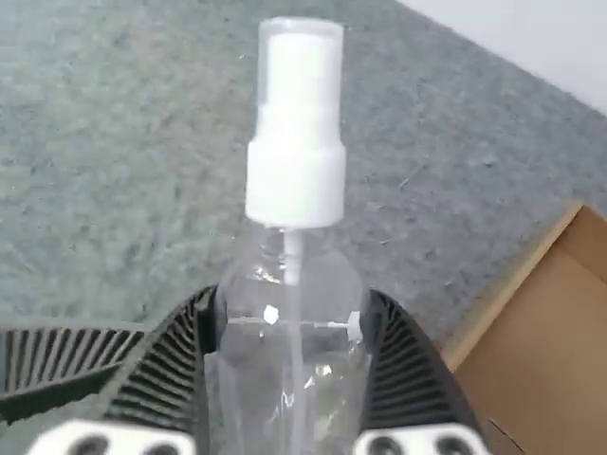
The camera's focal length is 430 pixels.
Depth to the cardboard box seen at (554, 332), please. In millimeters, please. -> 323mm
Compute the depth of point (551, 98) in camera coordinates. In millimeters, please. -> 472mm
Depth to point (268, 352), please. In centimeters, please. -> 11.8cm
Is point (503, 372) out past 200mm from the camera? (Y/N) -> Y
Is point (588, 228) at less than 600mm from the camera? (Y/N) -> Y
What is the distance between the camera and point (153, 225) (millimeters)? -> 325mm
